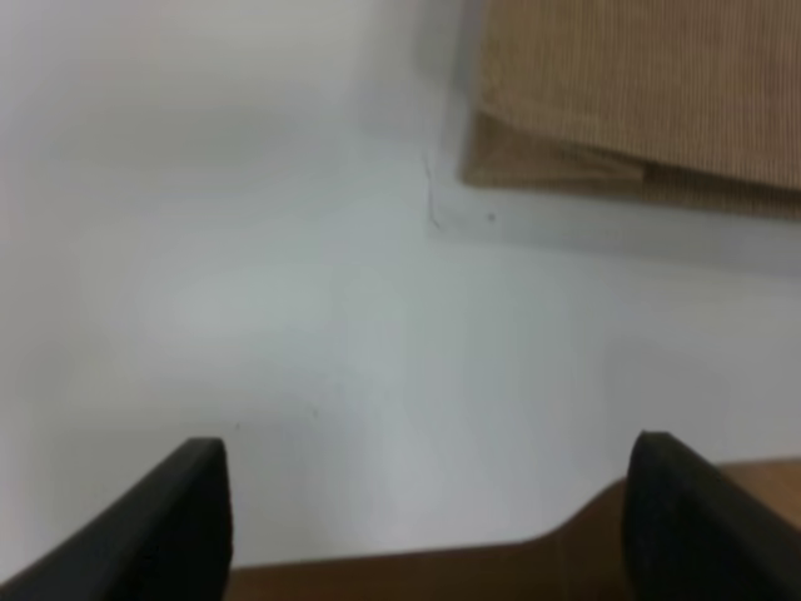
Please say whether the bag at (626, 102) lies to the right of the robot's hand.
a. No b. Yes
b.
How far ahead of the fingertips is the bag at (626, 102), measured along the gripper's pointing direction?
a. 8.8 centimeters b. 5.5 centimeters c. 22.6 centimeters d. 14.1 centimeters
c.
